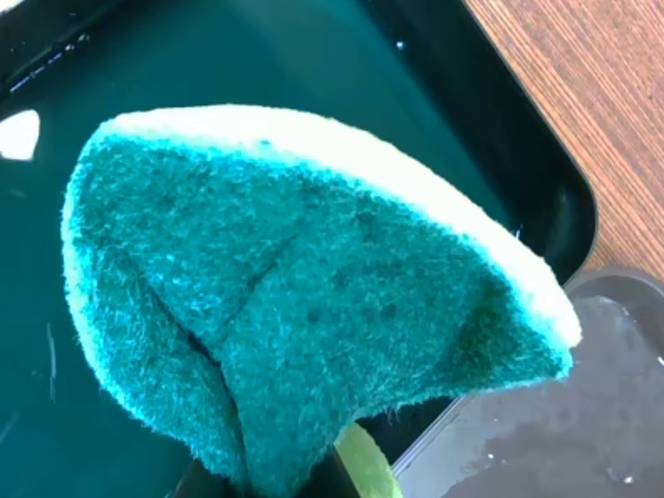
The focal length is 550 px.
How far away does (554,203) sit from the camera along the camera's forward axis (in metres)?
0.225

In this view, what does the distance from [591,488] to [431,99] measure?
0.640ft

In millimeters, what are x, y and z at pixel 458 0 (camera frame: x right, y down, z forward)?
(44, -87, 197)

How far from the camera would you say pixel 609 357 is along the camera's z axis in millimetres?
271

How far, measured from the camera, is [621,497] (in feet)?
0.900

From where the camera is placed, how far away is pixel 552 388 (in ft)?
0.853

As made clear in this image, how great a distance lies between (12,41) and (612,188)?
261 mm

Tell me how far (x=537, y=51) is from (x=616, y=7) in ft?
0.168

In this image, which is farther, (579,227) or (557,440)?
(557,440)

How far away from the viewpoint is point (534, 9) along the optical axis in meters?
0.259

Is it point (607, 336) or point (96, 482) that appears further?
point (607, 336)

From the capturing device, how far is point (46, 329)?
0.181 meters

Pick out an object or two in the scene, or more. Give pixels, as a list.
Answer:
- sponge [302, 284]

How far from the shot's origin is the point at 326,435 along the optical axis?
7.5cm

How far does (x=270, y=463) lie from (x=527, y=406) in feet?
0.681

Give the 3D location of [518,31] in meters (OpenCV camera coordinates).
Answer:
(0.083, -0.098, 0.256)

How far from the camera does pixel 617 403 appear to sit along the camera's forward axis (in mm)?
273

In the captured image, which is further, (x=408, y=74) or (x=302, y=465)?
(x=408, y=74)
